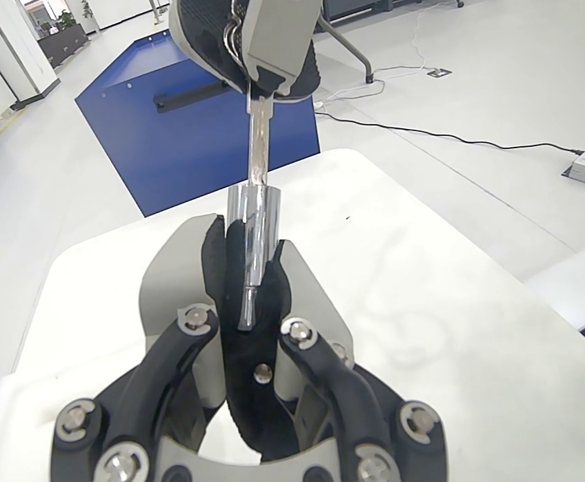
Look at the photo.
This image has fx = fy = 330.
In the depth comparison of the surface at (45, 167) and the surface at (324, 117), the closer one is the surface at (324, 117).
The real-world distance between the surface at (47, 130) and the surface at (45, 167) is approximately 1.26 metres.
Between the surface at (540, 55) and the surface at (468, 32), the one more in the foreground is the surface at (540, 55).
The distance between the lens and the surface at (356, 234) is 0.46 metres.
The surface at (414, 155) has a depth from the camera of 1.72 metres.
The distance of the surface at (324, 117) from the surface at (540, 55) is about 1.49 metres.
